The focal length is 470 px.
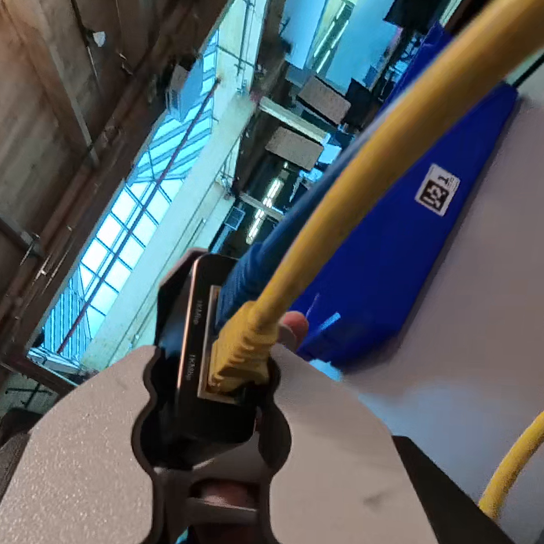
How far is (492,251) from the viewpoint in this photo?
0.349m

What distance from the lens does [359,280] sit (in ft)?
1.356

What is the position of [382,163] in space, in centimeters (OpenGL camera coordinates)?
(1.3, 1.2, -6.7)

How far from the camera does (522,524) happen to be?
0.536ft

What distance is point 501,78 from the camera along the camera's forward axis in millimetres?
60

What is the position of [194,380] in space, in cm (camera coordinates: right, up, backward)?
(-1.9, -2.7, -10.9)

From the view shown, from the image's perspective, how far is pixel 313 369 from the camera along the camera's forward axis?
0.375ft

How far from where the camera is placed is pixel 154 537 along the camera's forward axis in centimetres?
6.3

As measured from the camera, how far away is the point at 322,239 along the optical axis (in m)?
0.076

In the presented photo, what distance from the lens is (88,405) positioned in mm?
93

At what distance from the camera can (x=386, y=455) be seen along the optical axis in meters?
0.086
